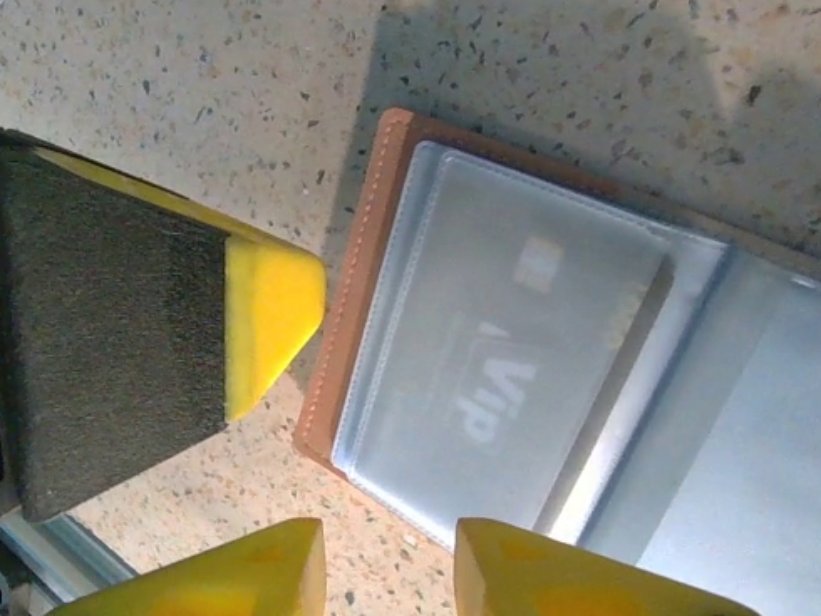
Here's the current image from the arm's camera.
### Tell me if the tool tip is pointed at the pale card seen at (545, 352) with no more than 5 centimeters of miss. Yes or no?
yes

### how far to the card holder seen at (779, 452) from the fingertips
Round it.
Something like 8 centimeters.

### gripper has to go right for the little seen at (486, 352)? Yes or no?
yes

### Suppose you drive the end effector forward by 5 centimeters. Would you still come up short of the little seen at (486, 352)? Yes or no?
yes

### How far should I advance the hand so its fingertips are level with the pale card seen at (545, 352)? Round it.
6 centimeters along the approach axis.

